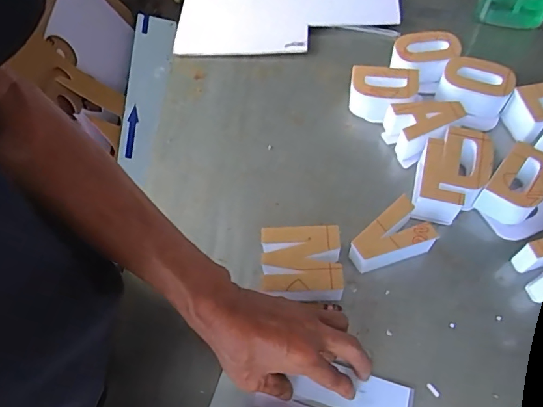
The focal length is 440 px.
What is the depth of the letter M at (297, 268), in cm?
47.6
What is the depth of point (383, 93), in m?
0.56
